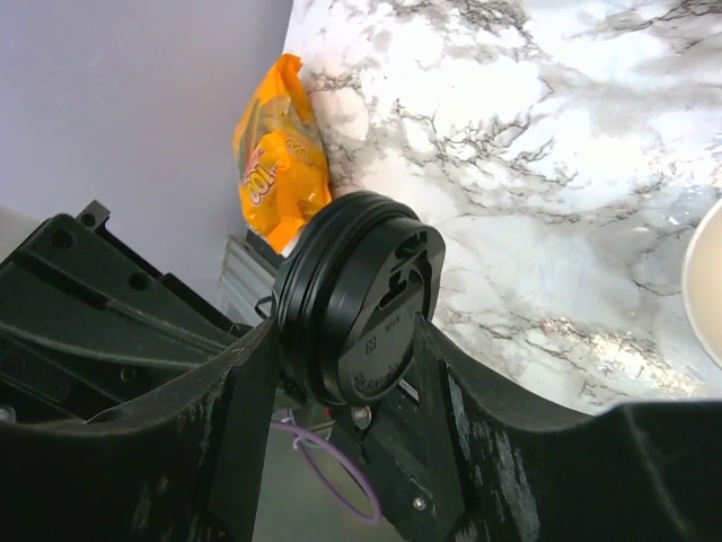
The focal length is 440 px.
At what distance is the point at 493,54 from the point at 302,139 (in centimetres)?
21.0

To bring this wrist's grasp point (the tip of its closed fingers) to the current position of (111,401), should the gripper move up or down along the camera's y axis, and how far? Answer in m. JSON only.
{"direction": "down", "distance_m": 0.036}

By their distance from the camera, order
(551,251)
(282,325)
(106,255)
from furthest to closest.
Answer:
(551,251)
(106,255)
(282,325)

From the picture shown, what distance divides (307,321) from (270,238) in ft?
1.309

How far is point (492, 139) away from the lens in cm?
35.5

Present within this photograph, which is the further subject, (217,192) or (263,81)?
(217,192)

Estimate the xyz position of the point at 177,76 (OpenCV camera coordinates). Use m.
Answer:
(-0.237, -0.250, 0.558)

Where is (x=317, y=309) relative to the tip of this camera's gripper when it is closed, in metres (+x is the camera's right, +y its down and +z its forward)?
(-0.009, -0.008, -0.001)

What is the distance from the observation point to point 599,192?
29.4 cm

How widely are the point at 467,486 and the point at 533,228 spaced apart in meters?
0.283

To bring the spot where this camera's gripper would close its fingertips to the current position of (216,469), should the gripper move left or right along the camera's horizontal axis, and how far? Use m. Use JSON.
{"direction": "left", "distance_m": 0.023}

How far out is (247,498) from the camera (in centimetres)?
10.7

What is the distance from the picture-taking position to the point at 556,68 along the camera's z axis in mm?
315

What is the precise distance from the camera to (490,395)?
0.084 m

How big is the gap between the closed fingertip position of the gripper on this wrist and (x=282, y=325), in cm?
2.2

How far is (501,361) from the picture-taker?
0.349 metres

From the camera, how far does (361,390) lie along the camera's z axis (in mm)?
174

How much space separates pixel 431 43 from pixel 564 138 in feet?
0.544

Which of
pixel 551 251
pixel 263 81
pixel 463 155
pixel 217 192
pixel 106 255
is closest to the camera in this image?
pixel 106 255

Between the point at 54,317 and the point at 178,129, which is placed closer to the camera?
the point at 54,317

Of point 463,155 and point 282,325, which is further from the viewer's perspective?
point 463,155

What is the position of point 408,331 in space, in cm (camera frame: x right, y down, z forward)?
(1.9, 2.5, 18.9)

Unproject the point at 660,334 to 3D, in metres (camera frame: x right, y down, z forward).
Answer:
(0.181, 0.037, 0.267)

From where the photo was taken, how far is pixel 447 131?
0.388 metres

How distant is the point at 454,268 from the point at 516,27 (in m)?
0.194

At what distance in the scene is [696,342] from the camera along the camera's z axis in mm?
254

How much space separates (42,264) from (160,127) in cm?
46.6
